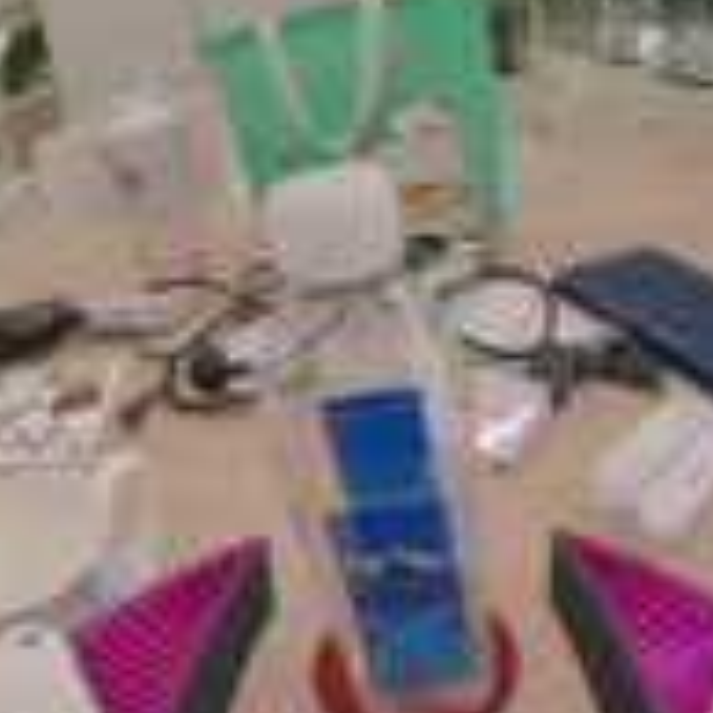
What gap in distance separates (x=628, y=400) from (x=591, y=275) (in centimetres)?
15.8

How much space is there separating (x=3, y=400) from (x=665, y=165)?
2.764ft

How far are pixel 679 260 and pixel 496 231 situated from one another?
20.6 centimetres

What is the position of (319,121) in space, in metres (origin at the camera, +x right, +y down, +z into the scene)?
(-0.037, -0.218, 0.571)

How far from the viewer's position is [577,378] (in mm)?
412

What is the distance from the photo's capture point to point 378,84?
1.797 ft

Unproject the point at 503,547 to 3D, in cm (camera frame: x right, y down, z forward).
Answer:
(7.1, 9.7, 30.6)

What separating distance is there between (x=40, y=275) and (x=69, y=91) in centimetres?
241.6

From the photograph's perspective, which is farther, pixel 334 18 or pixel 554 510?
pixel 334 18

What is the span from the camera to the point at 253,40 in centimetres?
54.5

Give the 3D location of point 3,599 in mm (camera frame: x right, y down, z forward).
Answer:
(-144, 101, 217)

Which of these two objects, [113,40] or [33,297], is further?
[113,40]

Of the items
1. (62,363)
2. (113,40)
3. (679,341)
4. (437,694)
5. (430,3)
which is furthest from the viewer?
(113,40)

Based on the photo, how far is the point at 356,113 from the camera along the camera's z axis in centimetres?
56.3

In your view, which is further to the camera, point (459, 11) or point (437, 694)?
point (459, 11)

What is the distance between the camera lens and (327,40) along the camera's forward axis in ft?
1.74

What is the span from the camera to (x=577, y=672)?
9.29 inches

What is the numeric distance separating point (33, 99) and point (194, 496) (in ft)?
11.17

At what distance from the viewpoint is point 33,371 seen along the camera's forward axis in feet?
1.83

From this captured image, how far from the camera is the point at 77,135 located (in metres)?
1.01

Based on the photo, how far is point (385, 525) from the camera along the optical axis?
15.8cm

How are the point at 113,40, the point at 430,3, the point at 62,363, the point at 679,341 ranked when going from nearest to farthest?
the point at 679,341 < the point at 430,3 < the point at 62,363 < the point at 113,40

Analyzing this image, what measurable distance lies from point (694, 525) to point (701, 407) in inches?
2.90
